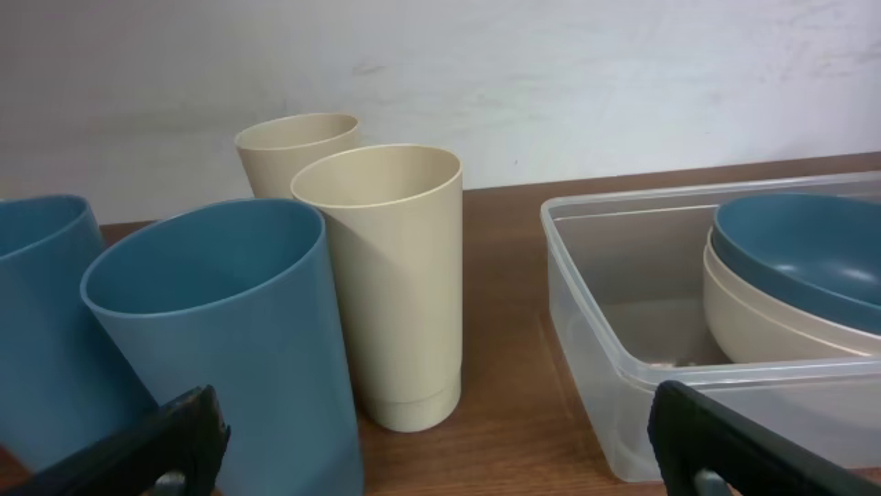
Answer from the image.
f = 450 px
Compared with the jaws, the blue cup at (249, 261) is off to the left.
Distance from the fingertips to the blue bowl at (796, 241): 38 centimeters.
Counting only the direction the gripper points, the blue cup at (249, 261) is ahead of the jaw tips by 14 centimeters.
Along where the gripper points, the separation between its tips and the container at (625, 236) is 26 centimeters.
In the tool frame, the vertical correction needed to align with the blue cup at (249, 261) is 4 centimeters down.
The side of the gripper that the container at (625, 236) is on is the right.
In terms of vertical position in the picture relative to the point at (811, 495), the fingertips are further up.
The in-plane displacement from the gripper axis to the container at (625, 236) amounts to 15 centimeters right and 8 centimeters down.
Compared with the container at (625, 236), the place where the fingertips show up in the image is lower.
